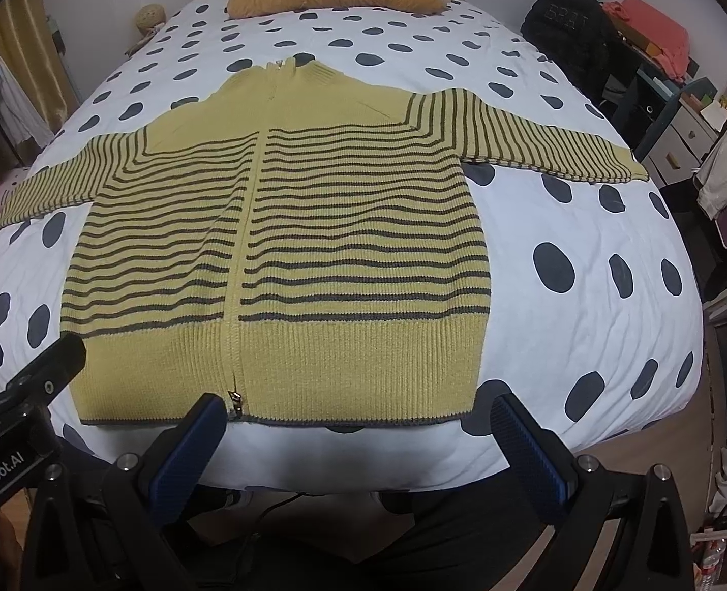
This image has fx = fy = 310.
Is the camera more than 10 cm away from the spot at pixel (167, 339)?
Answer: Yep.
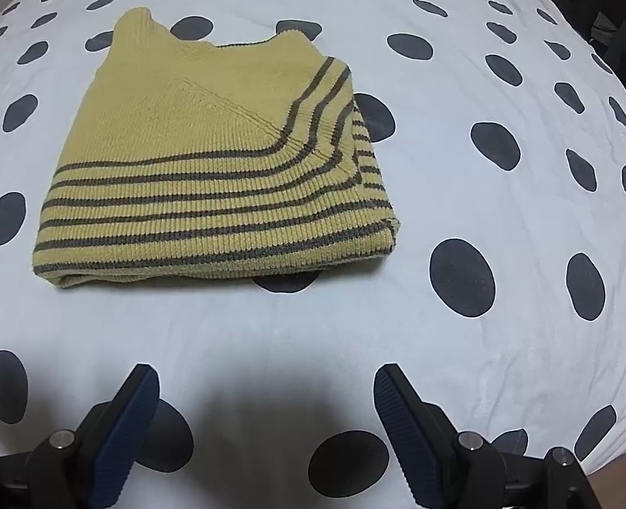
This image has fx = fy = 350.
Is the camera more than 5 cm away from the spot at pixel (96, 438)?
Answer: Yep.
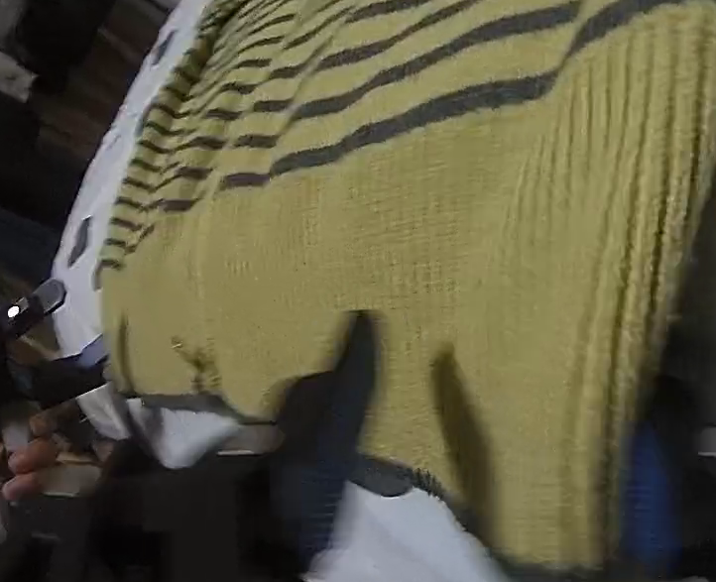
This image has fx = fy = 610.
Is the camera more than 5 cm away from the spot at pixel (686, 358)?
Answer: Yep.
